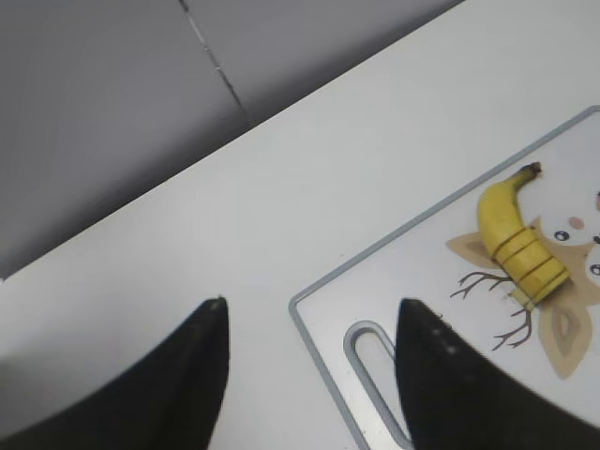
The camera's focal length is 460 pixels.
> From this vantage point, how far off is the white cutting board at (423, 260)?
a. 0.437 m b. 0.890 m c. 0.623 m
a.
